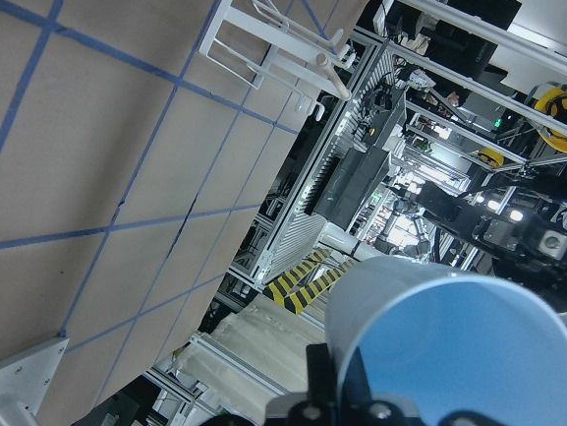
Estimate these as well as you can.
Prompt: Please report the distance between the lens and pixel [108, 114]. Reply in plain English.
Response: By my estimate, pixel [108, 114] is 54.9 cm from the camera.

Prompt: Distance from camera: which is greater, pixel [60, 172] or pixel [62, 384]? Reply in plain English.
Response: For pixel [60, 172] versus pixel [62, 384], the deeper object is pixel [62, 384].

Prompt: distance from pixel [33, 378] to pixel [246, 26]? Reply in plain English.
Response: Pixel [246, 26] lies at a distance from pixel [33, 378] of about 60.3 cm.

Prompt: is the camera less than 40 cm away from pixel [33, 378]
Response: nope

